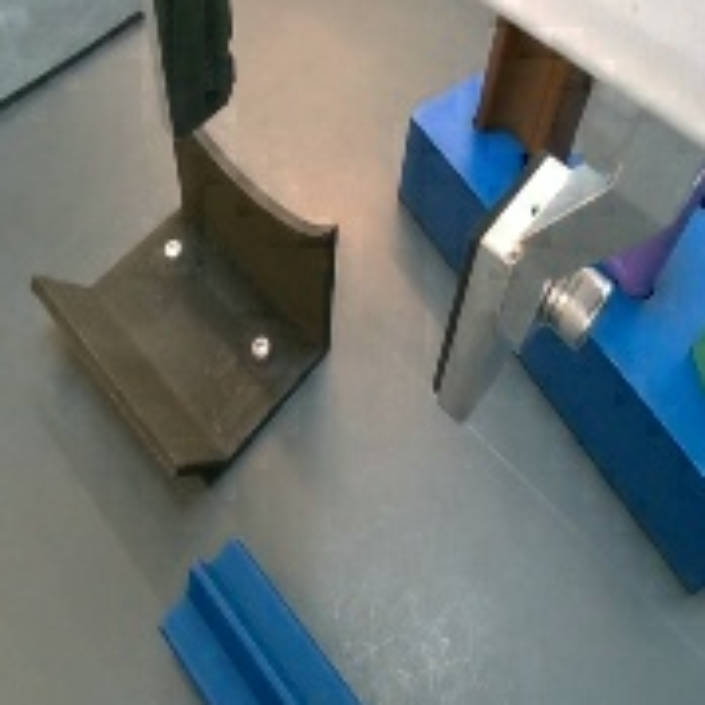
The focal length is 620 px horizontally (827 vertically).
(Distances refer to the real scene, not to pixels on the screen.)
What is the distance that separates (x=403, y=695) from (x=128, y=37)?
1.306ft

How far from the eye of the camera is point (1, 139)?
39.7 cm

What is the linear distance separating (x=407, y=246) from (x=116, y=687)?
0.243 metres

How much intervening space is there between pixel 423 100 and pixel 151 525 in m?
0.291

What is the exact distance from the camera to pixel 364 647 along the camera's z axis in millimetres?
275

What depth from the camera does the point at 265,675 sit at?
0.750 ft

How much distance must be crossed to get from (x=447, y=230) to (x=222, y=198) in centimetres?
13.2

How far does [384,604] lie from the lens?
0.935 feet

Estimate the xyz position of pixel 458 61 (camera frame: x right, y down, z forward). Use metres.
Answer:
(0.079, -0.164, 0.467)

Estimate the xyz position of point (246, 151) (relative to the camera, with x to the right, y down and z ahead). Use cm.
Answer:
(-7.2, -10.2, 40.9)

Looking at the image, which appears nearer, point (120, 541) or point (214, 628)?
point (214, 628)

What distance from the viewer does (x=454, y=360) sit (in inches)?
5.16

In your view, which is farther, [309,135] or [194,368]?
[309,135]

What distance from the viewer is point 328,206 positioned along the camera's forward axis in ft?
1.284

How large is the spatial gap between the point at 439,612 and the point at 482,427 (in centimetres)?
7.9

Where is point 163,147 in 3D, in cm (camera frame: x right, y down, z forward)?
(-12.8, -10.5, 40.5)

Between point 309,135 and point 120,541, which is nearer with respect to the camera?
point 120,541

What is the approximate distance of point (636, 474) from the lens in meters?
0.303

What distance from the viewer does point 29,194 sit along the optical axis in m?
0.377

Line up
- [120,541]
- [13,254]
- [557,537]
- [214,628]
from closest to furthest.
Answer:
[214,628] < [120,541] < [557,537] < [13,254]

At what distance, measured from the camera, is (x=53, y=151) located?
1.297 feet

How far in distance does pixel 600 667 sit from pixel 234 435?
18.5cm

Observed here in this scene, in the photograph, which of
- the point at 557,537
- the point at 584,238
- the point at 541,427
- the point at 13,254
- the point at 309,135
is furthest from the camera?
the point at 309,135
